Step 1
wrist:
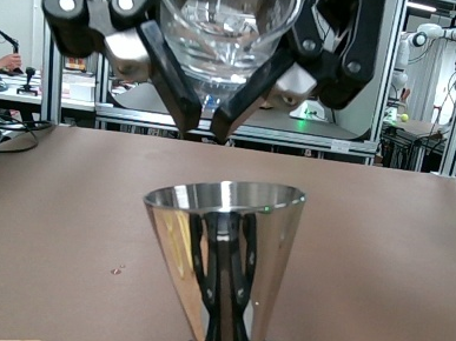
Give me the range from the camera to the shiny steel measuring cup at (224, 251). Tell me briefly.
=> Depth: 12 centimetres.
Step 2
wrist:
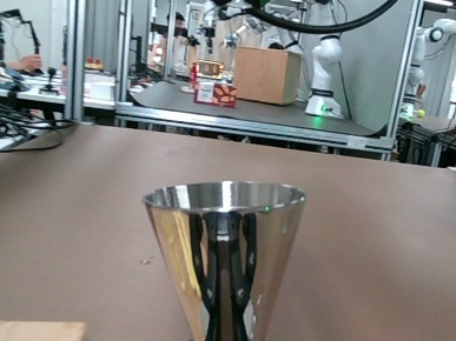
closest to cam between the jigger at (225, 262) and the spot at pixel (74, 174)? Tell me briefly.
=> The jigger at (225, 262), I think.
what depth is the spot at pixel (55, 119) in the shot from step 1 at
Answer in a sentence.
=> The depth is 127 centimetres.
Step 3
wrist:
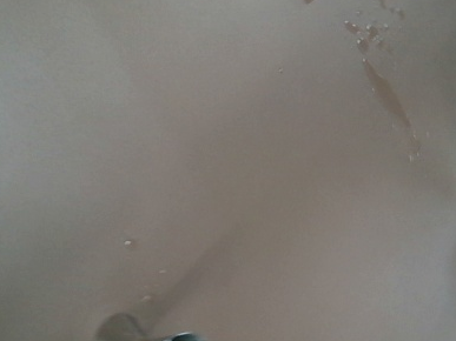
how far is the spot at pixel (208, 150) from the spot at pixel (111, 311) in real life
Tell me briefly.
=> ~18 centimetres
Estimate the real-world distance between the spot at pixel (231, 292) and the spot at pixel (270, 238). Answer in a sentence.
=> I'd say 8 centimetres.
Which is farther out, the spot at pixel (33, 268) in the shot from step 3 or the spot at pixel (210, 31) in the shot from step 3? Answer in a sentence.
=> The spot at pixel (210, 31) in the shot from step 3 is deeper.
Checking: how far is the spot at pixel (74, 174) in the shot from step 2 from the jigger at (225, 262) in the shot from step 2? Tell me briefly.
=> About 74 centimetres apart.
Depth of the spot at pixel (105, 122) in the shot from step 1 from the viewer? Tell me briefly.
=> Approximately 188 centimetres.
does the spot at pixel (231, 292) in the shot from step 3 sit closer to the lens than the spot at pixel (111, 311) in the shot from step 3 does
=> Nope.
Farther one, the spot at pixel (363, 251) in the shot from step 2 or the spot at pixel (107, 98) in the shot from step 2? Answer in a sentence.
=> My answer is the spot at pixel (107, 98) in the shot from step 2.
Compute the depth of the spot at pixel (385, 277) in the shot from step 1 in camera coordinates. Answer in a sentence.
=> The depth is 56 centimetres.
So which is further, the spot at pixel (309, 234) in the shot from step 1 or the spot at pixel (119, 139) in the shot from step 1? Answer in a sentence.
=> The spot at pixel (119, 139) in the shot from step 1 is further away.
